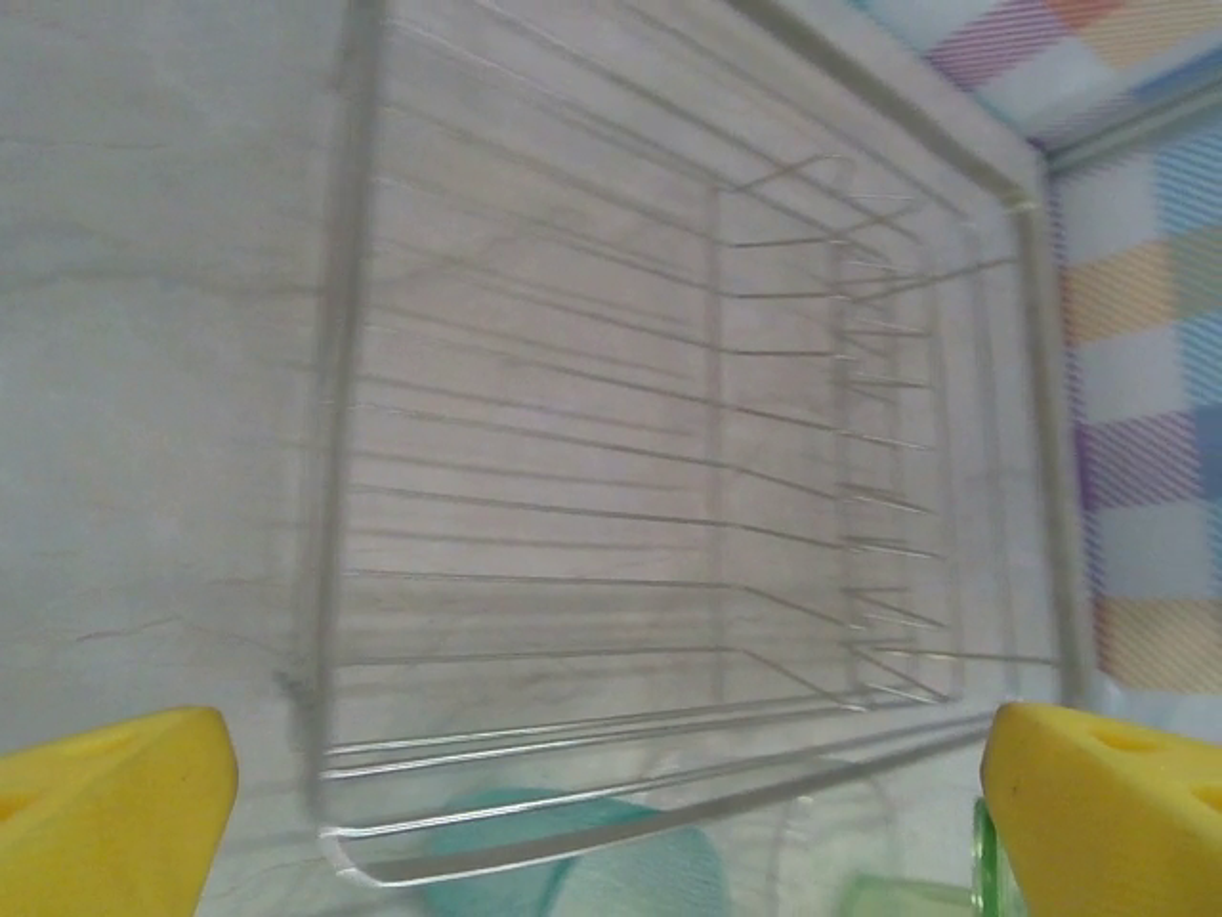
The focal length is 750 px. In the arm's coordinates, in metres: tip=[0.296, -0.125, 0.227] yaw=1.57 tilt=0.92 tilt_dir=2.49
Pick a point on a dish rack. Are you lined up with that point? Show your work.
Dish rack: pixel (659, 425)
Spot straight below the gripper: (223, 677)
Offset right in the image ≈ 0.196 m
Offset up in the image ≈ 0.121 m
Image right, in the arm's axes = (cos(yaw), sin(yaw)) = (cos(1.57), sin(1.57)) = (0.001, 1.000)
Image up, in the arm's axes = (-sin(yaw), cos(yaw)) = (-1.000, 0.001)
Move = offset right × image right + offset up × image up = 0.196 × (0.001, 1.000) + 0.121 × (-1.000, 0.001) = (-0.121, 0.196) m
Goal = tip + move = (0.296, -0.125) + (-0.121, 0.196) = (0.175, 0.071) m
Length of the move = √((-0.121)² + 0.196²) = 0.230 m
Lined up (within 0.02 m)? 0.230 ≥ 0.02, so no
